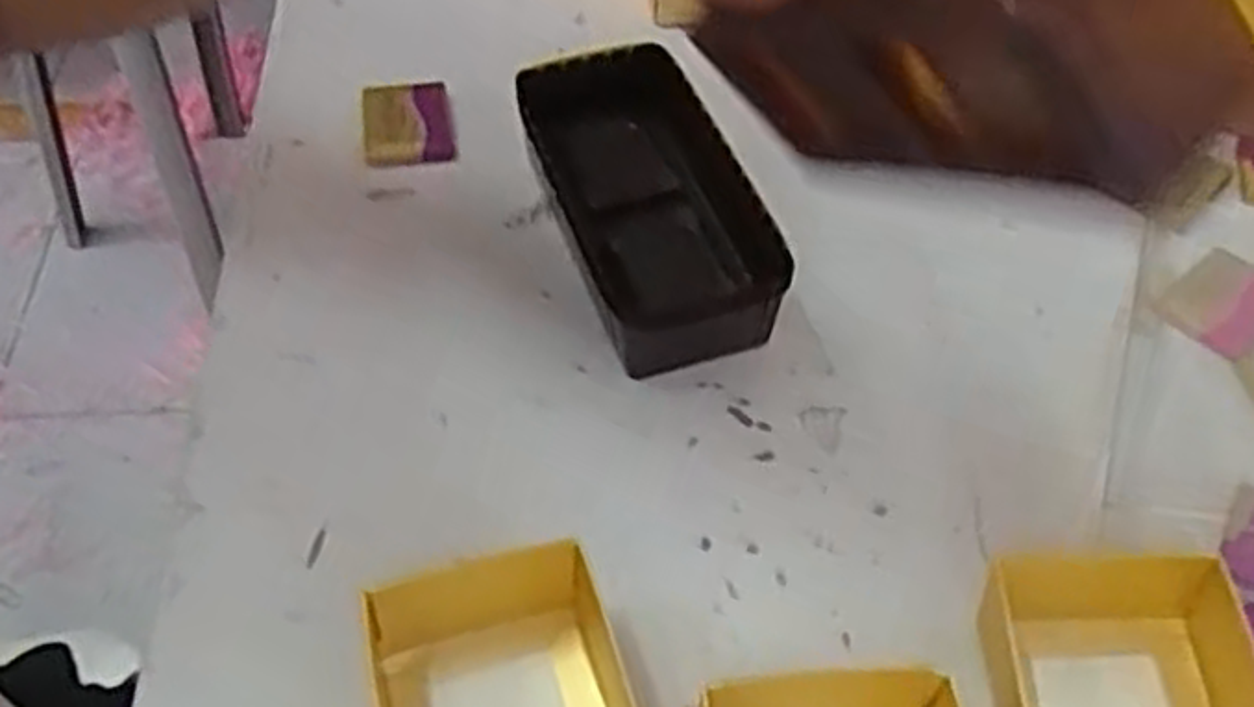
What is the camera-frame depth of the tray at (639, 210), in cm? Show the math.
Edge pixels: (590, 52), (726, 355)
Physical size parallel to the image plane ≈ 10.8 cm
Apparent size = sqrt((726 - 590)^2 + (355 - 52)^2) = 332 px
Focal length ≈ 1230 px
Depth = focal length * physical size / apparent size = 1230 * 10.8 / 332 = 40.0 cm
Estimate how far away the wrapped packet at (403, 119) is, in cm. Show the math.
Edge pixels: (362, 125), (454, 125)
Physical size parallel to the image plane ≈ 3.4 cm
Apparent size = 454 - 362 = 92 px
Depth = focal length * physical size / apparent size = 1230 * 3.4 / 92 = 45.5 cm
